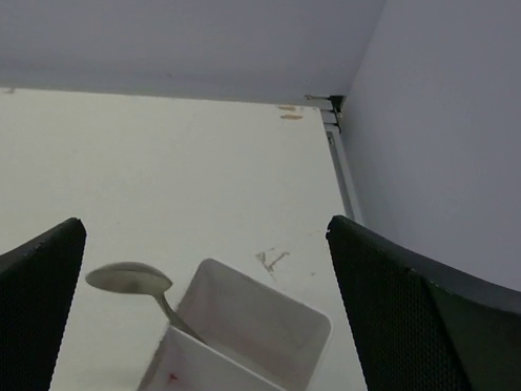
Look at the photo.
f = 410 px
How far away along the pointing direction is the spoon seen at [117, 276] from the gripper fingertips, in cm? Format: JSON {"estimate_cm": 1.8}
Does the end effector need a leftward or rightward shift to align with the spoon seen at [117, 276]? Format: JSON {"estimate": "left"}
